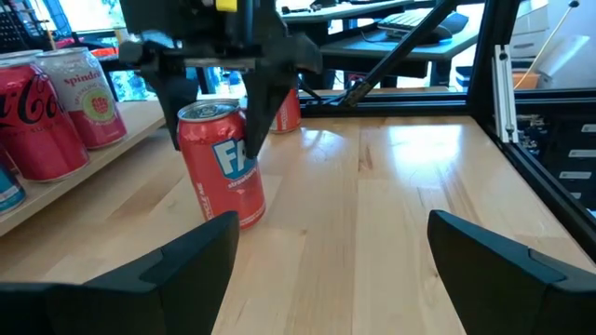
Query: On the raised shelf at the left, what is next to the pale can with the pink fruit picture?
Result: A red Coke can is next to the pale can.
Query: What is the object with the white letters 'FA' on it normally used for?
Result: It is normally used to hold a drink.
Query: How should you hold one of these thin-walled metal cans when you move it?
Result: Gently and upright, without squeezing hard
Query: Is the red can near <222, 174> on the left or right of the gripper as seen in the photo?
Result: Left.
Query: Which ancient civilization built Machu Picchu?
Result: The Inca
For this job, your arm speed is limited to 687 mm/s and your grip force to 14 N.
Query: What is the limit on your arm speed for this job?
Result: Your arm speed is limited to 687 mm/s.
